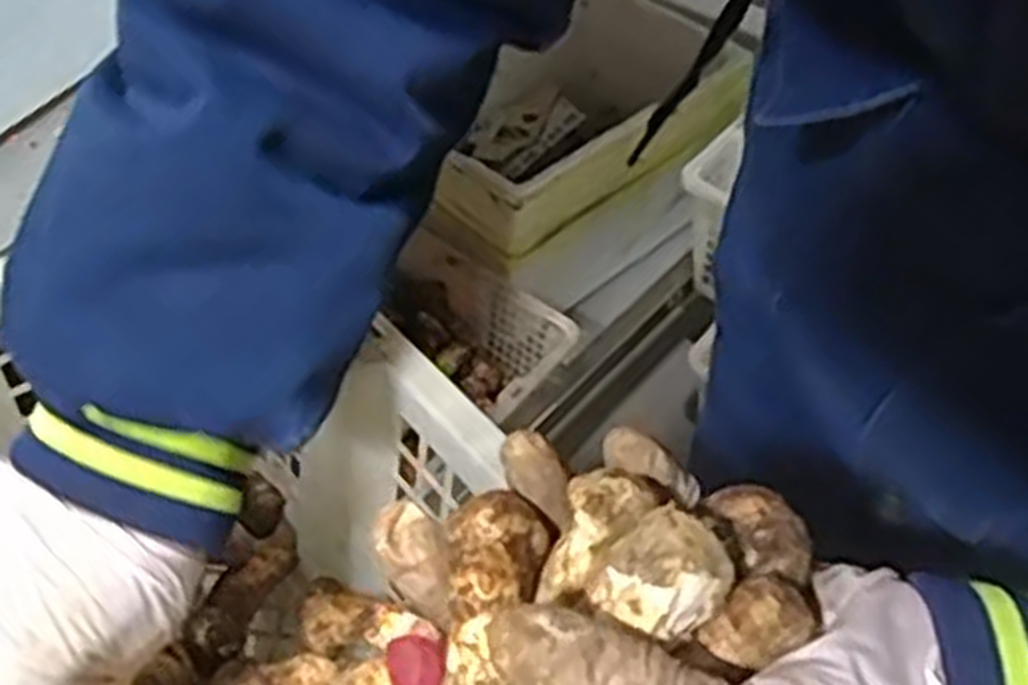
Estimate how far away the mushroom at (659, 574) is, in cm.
27.0
